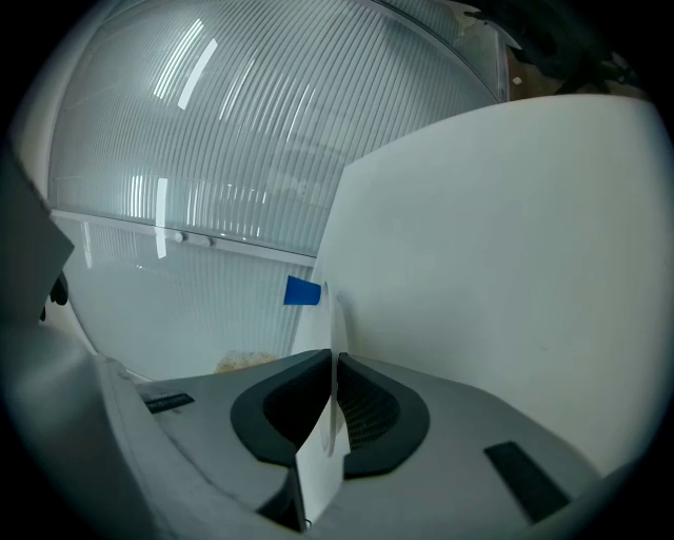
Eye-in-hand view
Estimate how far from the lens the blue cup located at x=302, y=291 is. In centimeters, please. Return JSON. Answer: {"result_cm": 32.3}
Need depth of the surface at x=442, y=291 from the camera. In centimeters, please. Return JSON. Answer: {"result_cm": 9.6}
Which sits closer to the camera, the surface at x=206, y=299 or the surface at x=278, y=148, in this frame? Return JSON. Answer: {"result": "surface at x=278, y=148"}
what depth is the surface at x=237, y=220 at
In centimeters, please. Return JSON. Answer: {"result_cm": 41.5}
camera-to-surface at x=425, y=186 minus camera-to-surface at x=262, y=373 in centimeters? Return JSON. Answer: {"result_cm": 5.7}
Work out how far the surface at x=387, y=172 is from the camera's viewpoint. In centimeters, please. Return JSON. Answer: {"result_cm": 18.4}
